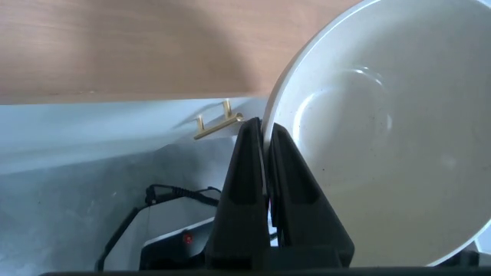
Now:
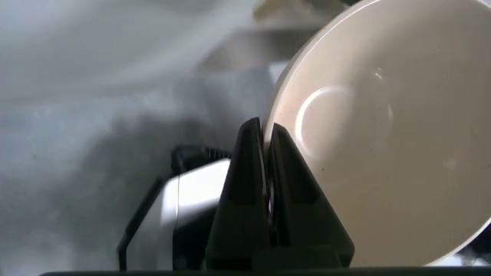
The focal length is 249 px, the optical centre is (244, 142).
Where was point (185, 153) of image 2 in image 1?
[157, 192]
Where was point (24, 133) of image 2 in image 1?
[34, 170]
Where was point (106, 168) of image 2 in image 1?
[92, 201]
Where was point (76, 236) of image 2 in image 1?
[58, 258]
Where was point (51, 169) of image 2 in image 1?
[49, 200]
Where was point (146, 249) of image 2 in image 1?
[120, 262]
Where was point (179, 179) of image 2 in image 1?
[150, 209]
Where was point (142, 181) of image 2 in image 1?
[120, 214]
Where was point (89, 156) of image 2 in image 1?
[80, 191]
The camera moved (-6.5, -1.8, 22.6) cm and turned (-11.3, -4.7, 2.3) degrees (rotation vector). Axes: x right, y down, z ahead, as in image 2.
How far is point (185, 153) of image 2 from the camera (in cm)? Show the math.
Same point in image 1: (157, 192)
Lens distortion: small
Corrected for the turn = (157, 192) rotated by (11.3, 4.7, -2.3) degrees = (182, 145)
Shift in y = 145 − 153 = -8 px, too small to triangulate
Depth ≈ 52.9 cm
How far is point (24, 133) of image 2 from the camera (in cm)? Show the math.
Same point in image 1: (34, 170)
Lens distortion: small
Corrected for the turn = (34, 170) rotated by (11.3, 4.7, -2.3) degrees = (68, 128)
Shift in x = 68 − 24 = 44 px
Pixels from centre = 68 − 244 = -176 px
Depth = (focal length × move right − pixels from centre × move ahead) / shift = (249 × (-6.5) − (-176) × 22.6) / 44 = (-1618.5 − (-3977.6)) / 44 = 2359.1 / 44 = 53.6 cm
